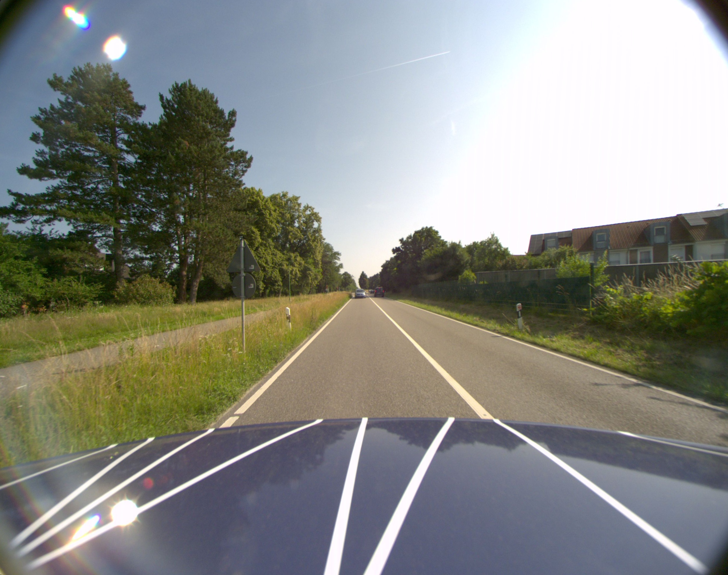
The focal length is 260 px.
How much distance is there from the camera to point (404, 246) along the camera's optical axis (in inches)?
2131

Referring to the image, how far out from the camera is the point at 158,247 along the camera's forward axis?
787 inches

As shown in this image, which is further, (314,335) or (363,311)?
(363,311)

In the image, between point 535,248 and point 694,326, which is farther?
point 535,248

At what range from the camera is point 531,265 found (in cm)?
3028

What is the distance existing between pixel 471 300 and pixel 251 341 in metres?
15.4

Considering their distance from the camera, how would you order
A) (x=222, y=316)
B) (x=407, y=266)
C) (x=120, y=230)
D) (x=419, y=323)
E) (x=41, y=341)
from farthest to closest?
(x=407, y=266) > (x=120, y=230) > (x=222, y=316) > (x=419, y=323) > (x=41, y=341)

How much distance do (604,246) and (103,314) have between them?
2243 inches

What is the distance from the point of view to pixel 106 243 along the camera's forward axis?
22.2 metres

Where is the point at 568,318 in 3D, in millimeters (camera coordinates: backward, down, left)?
(-9191, 997, -7287)

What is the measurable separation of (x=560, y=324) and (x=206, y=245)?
23.9m

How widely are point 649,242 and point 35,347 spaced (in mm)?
50089

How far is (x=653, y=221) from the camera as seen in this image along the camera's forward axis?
3390 centimetres

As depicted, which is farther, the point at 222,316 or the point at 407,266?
the point at 407,266

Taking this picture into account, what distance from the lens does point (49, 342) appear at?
729 cm

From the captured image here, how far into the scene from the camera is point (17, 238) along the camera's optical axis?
1557 centimetres

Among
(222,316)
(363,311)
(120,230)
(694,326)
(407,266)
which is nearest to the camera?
(694,326)

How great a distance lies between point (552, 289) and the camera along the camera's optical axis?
10264 millimetres

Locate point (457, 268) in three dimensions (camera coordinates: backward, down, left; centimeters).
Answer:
(-3705, -317, -1328)

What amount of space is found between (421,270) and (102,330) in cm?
4010

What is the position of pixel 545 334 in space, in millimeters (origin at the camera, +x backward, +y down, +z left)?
(-8757, 1525, -6153)

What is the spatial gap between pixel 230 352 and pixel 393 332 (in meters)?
5.80

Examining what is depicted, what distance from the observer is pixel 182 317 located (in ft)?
41.9
